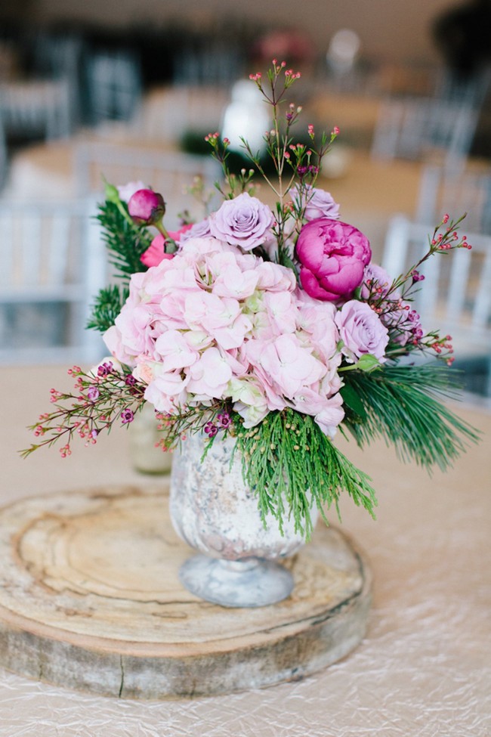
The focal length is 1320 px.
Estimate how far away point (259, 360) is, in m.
1.058
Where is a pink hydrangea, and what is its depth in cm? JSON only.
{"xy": [230, 335], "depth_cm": 105.3}
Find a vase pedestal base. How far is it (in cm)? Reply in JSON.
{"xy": [236, 581], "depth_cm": 124.3}
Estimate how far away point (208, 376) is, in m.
1.055
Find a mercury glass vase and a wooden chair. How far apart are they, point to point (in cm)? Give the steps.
Mercury glass vase: at (227, 530), depth: about 117.6 cm
Wooden chair: at (147, 172), depth: about 320.4 cm
Offset across the image: about 65.8 cm
Depth offset = 320.4 - 117.6 = 202.8 cm
Total distance = sqrt(offset across the image^2 + depth offset^2) = sqrt(65.8^2 + 202.8^2) = 213.2 cm
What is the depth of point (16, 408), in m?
1.709
